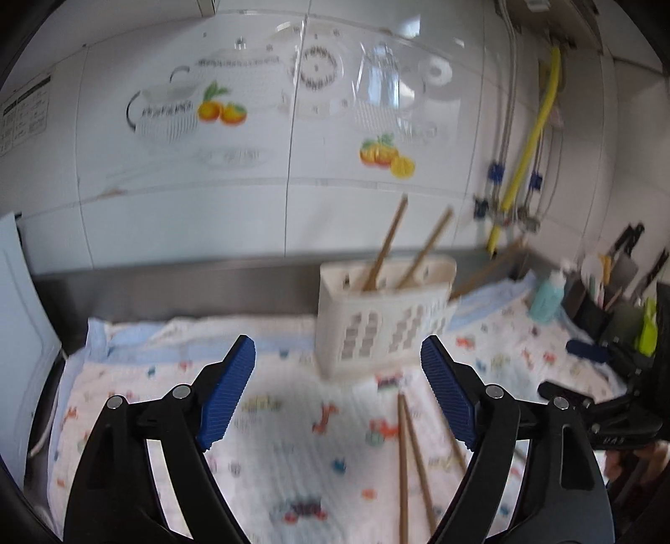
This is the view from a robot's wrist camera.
measured depth of point (320, 460) (inches): 8.5
point (426, 440) z-depth (inches): 9.6
camera range to point (443, 182) (inches): 16.1
point (346, 148) rearward offset from point (244, 363) (inches): 9.1
farther of point (398, 179) and point (511, 300): point (511, 300)
point (443, 182) / point (398, 179) distance (inches): 3.8
direct distance point (320, 460)–point (244, 363) (inches): 7.8
